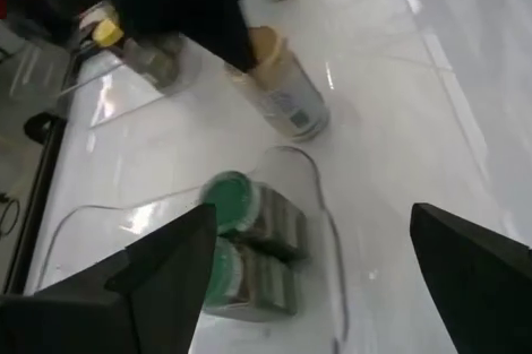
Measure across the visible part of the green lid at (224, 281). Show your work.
True size ≈ 3.5 cm
Endpoints: (220, 304), (231, 246)
Apparent size = √((231 − 220)² + (304 − 246)²) = 59 px
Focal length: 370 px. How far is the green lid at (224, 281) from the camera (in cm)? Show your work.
Depth = focal length × true size / apparent size = 370 × 3.5 / 59 = 21.9 cm
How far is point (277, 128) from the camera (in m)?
0.35
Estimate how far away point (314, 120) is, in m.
0.35
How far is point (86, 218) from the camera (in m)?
0.48
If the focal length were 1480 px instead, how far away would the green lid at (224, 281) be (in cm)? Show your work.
Depth = focal length × true size / apparent size = 1480 × 3.5 / 59 = 87.8 cm
